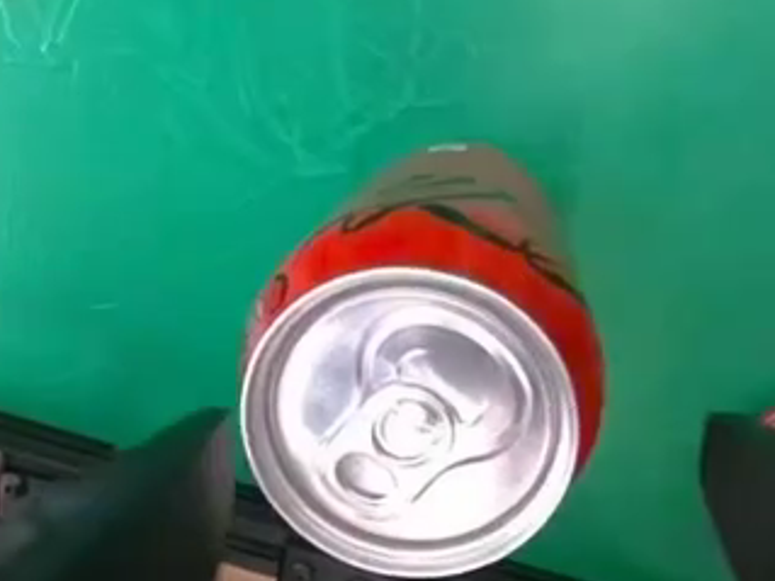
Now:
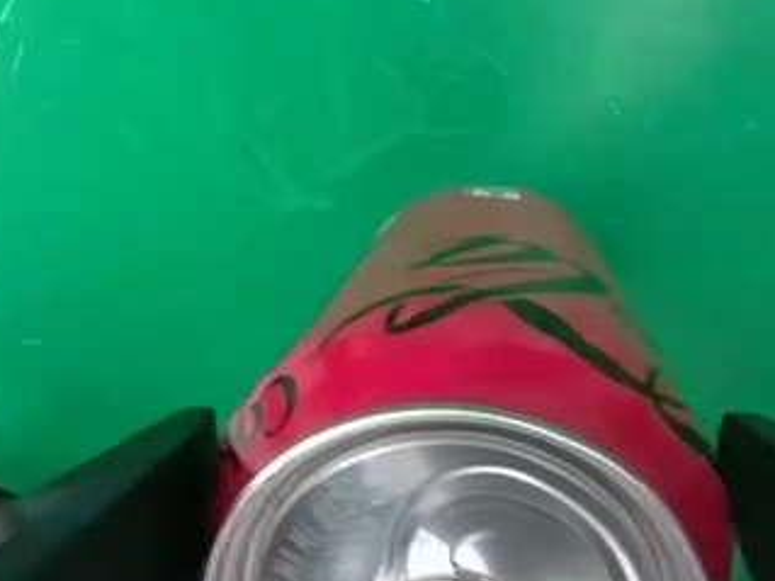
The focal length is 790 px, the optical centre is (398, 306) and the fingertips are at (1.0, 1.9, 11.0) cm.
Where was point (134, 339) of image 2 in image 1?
[186, 295]
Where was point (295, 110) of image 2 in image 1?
[306, 94]
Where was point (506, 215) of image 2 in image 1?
[453, 160]
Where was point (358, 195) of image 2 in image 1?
[363, 160]
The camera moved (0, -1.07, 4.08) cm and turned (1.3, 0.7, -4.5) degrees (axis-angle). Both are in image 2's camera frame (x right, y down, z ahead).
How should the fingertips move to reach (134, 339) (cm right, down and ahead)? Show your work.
Same point in image 1: (186, 295)
Lens distortion: small
Without the rotation = (186, 295) rotated by (-1.3, -0.7, 4.5) degrees = (177, 296)
Disparity in x = 177 - 134 = 43 px
Pixels from centre = 177 - 398 = -221 px
Depth = (focal length * move right - pixels from centre * move ahead) / disparity = (790 * 0 - (-221) * 4.08) / 43 = (0 - (-901.68)) / 43 = 901.68 / 43 = 21.0 cm
Right of the camera = (x - centre x) * depth / focal length = (134 - 398) * 21.0 / 790 = -7.0 cm
Down from the camera = (y - centre y) * depth / focal length = (339 - 306) * 21.0 / 790 = 0.9 cm
Offset = (right, down, depth) - fingertips = (-7.0, 0.9, 21.0) - (1.0, 1.9, 11.0) = (-8.0, -1.0, 10.0) cm
Between the fingers? no
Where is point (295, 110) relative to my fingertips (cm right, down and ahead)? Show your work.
Same point in image 1: (306, 94)
Lens distortion: small
Without the rotation = (306, 94) rotated by (-1.3, -0.7, 4.5) degrees = (313, 106)
Disparity in x = 313 - 295 = 18 px
Pixels from centre = 313 - 398 = -85 px
Depth = (focal length * move right - pixels from centre * move ahead) / disparity = (790 * 0 - (-85) * 4.08) / 18 = (0 - (-346.8)) / 18 = 346.8 / 18 = 19.3 cm
Right of the camera = (x - centre x) * depth / focal length = (295 - 398) * 19.3 / 790 = -2.5 cm
Down from the camera = (y - centre y) * depth / focal length = (110 - 306) * 19.3 / 790 = -4.8 cm
Offset = (right, down, depth) - fingertips = (-2.5, -4.8, 19.3) - (1.0, 1.9, 11.0) = (-3.5, -6.7, 8.3) cm
Between the fingers? no
